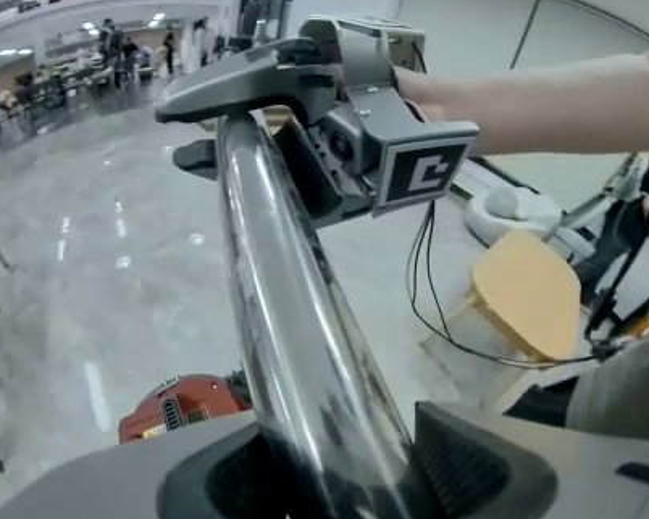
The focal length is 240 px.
**What's the camera depth reading for the tan seat near (533, 289), in meters?**
0.77m

**what is the distance from camera to point (149, 157) minus the distance to point (150, 274)
Answer in meters.**
1.04m

**How distant is point (212, 189) from the tan seat near (533, 289), in meters?**
2.09m

**point (435, 297) further than 0.62m from cam
True or false?**
True

**So how far is point (149, 157) from point (449, 332), in meters?**
2.99m

**Could you estimate how far point (147, 145) is from the camera, in meters?**
2.40m

**For my depth test, please say which of point (481, 381) and point (212, 189) is the farther object.**
Point (212, 189)

**Can you tell how far point (449, 332) is from the camera, in meters?**
1.11m

